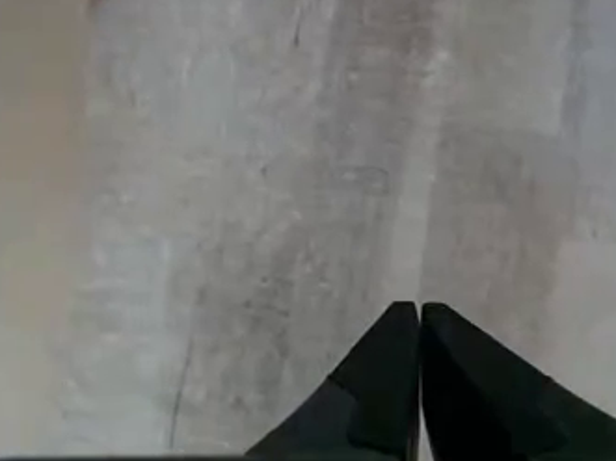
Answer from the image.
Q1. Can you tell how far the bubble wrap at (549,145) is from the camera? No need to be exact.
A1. About 19 centimetres from the camera.

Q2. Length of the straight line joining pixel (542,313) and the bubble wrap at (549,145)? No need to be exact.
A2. It comes to 6 centimetres.

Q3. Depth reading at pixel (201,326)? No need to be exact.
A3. Its depth is about 20 centimetres.

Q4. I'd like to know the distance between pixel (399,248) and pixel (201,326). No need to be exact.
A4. Roughly 7 centimetres in a straight line.

